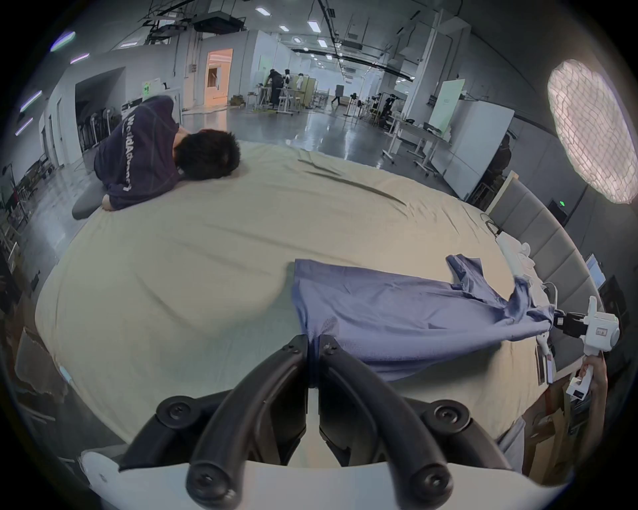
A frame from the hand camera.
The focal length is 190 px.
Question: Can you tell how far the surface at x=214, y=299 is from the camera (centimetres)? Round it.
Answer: About 29 cm.

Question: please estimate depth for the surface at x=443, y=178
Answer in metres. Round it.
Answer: 2.95 m, roughly.

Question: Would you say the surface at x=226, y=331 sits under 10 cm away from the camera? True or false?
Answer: False

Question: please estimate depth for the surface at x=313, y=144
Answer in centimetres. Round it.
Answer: Roughly 259 cm from the viewpoint.

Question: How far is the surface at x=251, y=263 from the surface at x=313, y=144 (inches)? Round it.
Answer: About 112 in, straight-line.

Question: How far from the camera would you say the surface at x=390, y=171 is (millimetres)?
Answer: It's about 2413 mm away.

